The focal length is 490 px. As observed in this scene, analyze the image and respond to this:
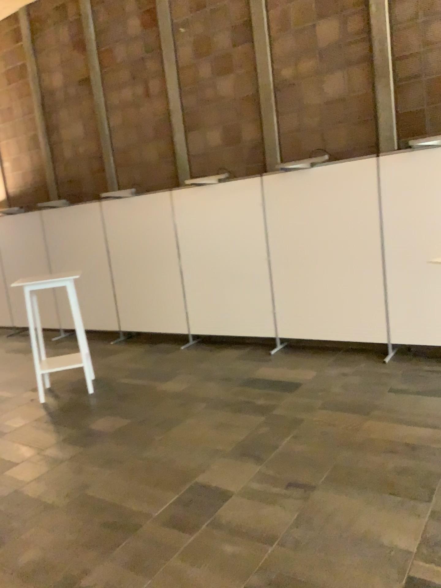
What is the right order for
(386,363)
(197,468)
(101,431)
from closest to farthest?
(197,468)
(101,431)
(386,363)

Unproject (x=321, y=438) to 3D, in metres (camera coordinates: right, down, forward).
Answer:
(0.70, 1.03, 3.35)

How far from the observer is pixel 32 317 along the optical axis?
4.59 meters

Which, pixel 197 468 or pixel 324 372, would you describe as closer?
pixel 197 468

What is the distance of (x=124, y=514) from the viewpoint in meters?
2.75

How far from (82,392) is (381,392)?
2.77 metres

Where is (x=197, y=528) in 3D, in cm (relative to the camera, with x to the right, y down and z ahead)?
(-11, 125, 255)

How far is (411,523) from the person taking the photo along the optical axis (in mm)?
2396

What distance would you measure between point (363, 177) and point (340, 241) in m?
0.65

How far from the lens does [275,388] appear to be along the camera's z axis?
437 centimetres

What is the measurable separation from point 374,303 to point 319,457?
2127 mm

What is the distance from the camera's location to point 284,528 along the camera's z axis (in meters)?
2.48

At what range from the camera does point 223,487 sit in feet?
9.55

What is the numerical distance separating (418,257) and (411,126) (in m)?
1.22

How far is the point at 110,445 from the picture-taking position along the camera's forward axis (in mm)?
3619

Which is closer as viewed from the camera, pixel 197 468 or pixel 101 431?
pixel 197 468

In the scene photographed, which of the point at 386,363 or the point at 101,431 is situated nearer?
the point at 101,431

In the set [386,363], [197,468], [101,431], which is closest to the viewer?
[197,468]

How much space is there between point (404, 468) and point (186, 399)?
6.60ft

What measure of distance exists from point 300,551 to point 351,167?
352cm

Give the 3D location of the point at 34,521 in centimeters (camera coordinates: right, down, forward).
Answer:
(-105, 132, 278)

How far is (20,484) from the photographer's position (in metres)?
3.20

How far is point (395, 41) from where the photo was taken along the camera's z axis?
14.7 ft
